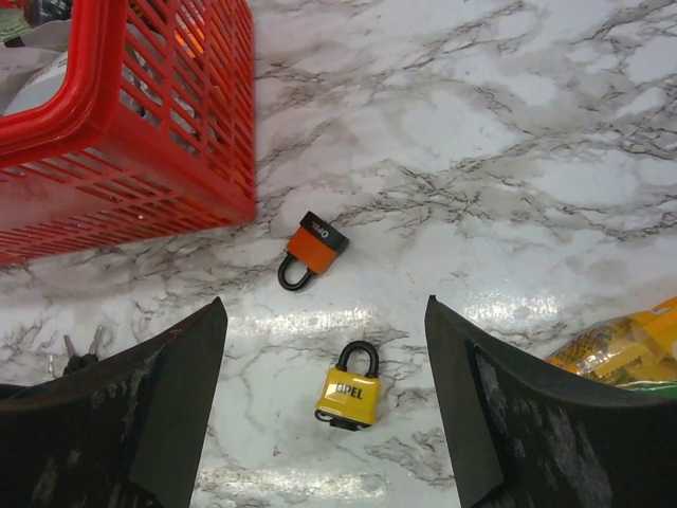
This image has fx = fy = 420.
> If rows were numbered upward starting from the bottom edge, which of the orange padlock at (315, 243) or the black shackle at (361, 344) would be in a lower-numbered row?
A) the black shackle
B) the orange padlock
A
> If you crop this photo from the bottom edge upward, is the orange padlock at (315, 243) the last of the two to be cut away, compared with the black shackle?
A) no
B) yes
B
